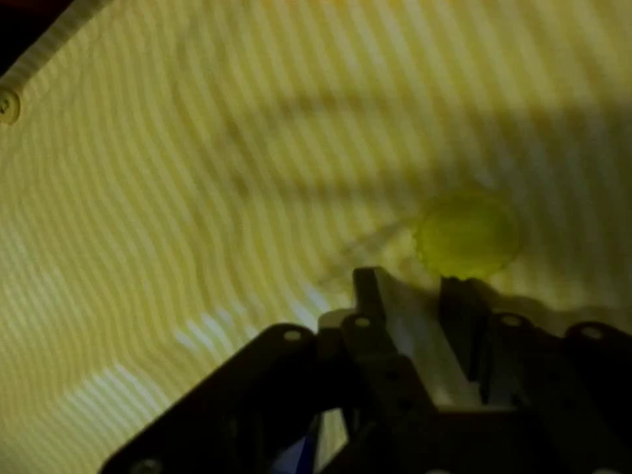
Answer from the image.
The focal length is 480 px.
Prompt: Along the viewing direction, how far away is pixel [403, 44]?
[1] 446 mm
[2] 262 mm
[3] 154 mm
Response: 3

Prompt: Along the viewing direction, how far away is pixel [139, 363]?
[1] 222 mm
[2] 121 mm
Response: 1

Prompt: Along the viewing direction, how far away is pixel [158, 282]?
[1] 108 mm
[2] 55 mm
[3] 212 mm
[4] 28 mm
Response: 3

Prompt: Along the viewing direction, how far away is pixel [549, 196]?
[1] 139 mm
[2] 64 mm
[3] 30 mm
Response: 1

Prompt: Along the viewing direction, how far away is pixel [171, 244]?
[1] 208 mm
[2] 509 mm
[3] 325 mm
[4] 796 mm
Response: 1

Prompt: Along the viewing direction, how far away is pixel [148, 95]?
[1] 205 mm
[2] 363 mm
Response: 1

